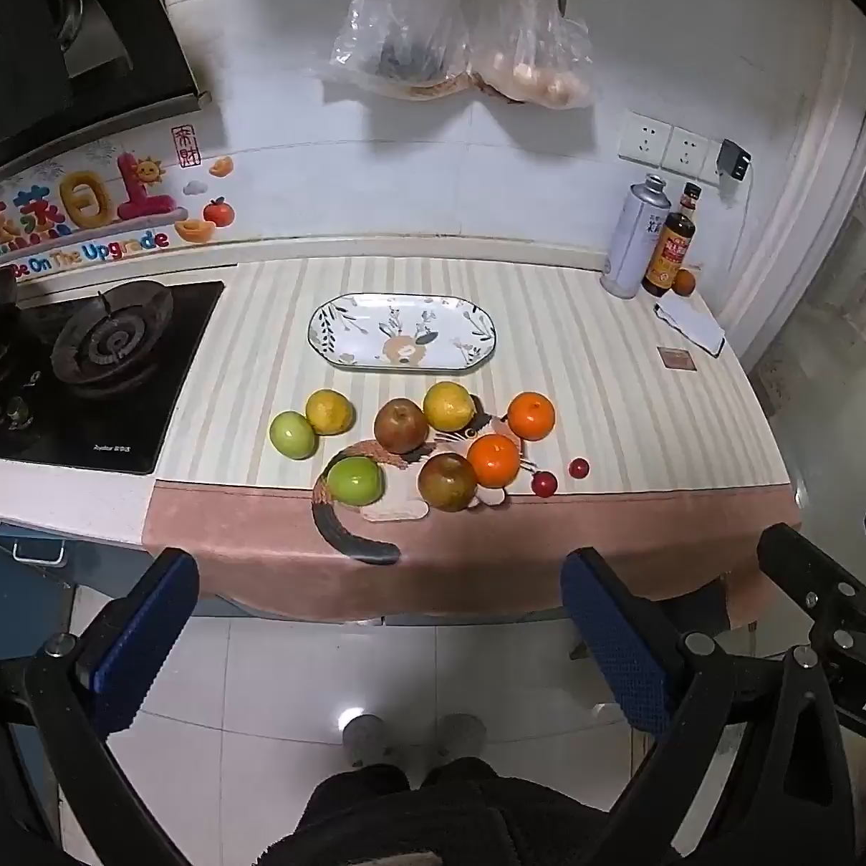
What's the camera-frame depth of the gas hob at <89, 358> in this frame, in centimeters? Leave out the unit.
63.8
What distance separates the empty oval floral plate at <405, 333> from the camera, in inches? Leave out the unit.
26.0
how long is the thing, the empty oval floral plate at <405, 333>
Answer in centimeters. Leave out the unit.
28.6
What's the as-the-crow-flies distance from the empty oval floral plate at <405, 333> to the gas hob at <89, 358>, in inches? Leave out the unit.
21.3
